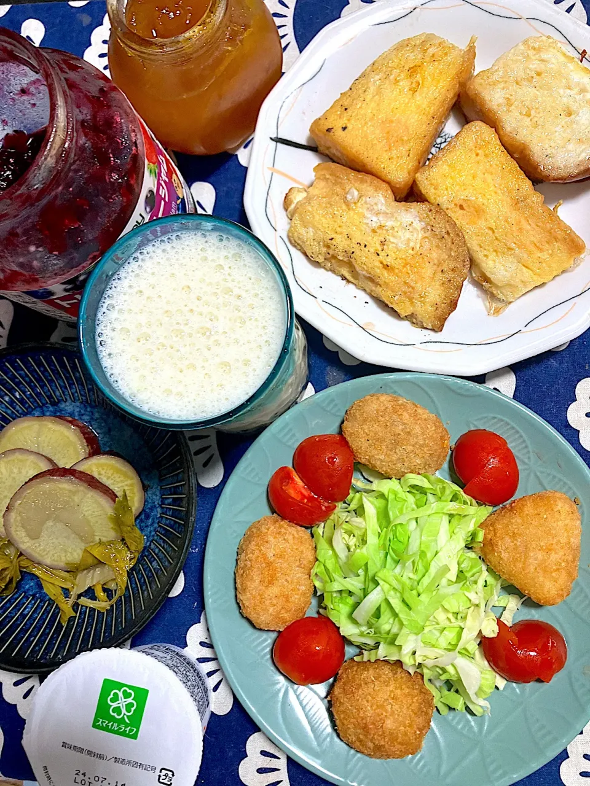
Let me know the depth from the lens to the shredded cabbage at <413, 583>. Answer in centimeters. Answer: 43.0 centimeters.
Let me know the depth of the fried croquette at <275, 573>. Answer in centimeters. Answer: 42.8 centimeters.
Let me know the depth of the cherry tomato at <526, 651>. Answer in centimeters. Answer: 41.7 centimeters.
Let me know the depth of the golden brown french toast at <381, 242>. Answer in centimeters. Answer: 43.0 centimeters.
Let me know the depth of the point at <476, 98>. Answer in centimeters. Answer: 44.0 centimeters.
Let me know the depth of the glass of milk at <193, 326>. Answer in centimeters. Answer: 38.9 centimeters.
